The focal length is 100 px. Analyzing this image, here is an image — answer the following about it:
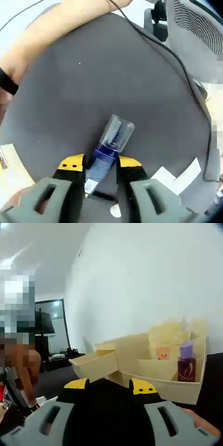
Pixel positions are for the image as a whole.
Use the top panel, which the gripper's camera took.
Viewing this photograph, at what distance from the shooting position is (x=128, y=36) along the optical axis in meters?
0.113

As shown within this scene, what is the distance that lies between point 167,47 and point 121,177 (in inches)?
6.45

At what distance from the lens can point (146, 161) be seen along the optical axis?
0.365ft

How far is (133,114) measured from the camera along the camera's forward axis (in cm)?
11.4

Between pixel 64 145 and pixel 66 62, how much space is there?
131 mm

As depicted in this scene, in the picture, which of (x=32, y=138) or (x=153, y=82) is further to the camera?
(x=32, y=138)

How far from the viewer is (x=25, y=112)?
0.484 ft

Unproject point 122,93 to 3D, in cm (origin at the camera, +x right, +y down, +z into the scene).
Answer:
(1.4, -2.2, 11.6)

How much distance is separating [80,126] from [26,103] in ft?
0.454

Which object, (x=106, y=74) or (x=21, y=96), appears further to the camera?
(x=21, y=96)

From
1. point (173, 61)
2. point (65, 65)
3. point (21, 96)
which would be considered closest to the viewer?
point (173, 61)

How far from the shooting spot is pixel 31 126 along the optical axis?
14.4cm

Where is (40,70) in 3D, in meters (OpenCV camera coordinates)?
(-0.133, -0.079, 0.140)

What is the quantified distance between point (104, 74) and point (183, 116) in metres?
0.116

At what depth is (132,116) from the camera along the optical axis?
0.115m

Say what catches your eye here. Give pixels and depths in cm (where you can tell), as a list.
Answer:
- blue clear-capped bottle (106,151)
- dark grey cloth-covered worktop (101,88): 12.0 cm

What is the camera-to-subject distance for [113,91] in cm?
11.8

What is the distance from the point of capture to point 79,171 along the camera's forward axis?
0.070 meters
